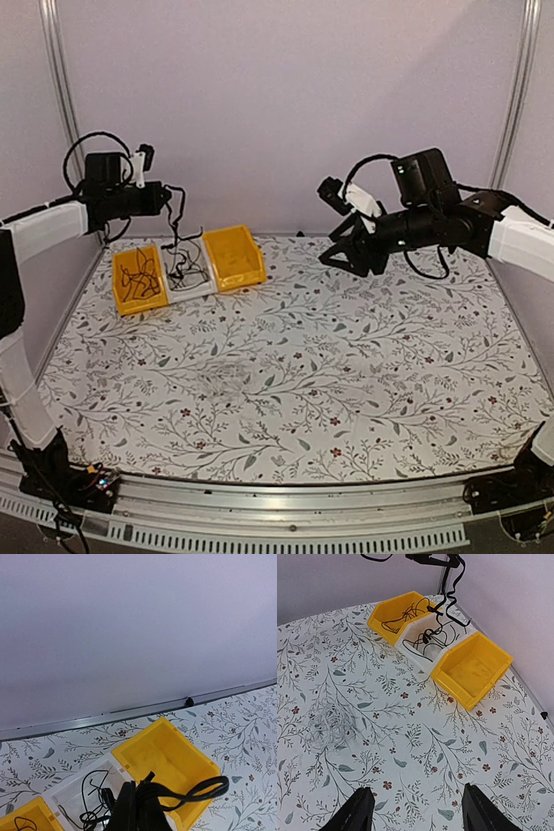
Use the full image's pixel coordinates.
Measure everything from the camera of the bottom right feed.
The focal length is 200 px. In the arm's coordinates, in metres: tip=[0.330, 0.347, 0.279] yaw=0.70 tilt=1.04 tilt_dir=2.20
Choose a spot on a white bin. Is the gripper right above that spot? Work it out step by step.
White bin: pixel (421, 656)
Going straight down, the gripper lands at: (397, 808)
Offset right in the image: about 0.045 m
Offset up in the image: about 0.309 m
Image right, in the arm's axes = (cos(yaw), sin(yaw)) = (cos(0.70), sin(0.70)) = (0.765, 0.644)
Image up, in the arm's axes = (-sin(yaw), cos(yaw)) = (-0.644, 0.765)
Move = offset right * image right + offset up * image up = 0.045 * (0.765, 0.644) + 0.309 * (-0.644, 0.765) = (-0.165, 0.265) m
New position = tip + move = (0.330, 0.347) + (-0.165, 0.265) = (0.165, 0.612) m
Distance to move = sqrt((-0.165)^2 + 0.265^2) = 0.312 m
Lined up (within 0.02 m)? 0.312 >= 0.02, so no
